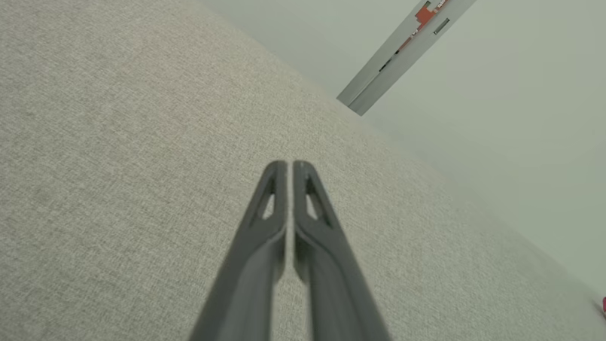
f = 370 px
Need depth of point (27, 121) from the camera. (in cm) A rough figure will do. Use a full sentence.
Along the camera's viewing axis, point (27, 121) is 19 centimeters out.
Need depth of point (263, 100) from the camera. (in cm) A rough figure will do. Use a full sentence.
Along the camera's viewing axis, point (263, 100) is 34 centimeters out.
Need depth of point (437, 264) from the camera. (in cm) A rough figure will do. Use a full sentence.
Along the camera's viewing axis, point (437, 264) is 33 centimeters out.
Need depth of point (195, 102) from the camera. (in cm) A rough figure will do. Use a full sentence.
Along the camera's viewing axis, point (195, 102) is 28 centimeters out.
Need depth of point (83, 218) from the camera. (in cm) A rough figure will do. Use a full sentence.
Along the camera's viewing axis, point (83, 218) is 18 centimeters out.
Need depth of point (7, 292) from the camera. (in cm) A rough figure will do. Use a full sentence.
Along the camera's viewing axis, point (7, 292) is 14 centimeters out.
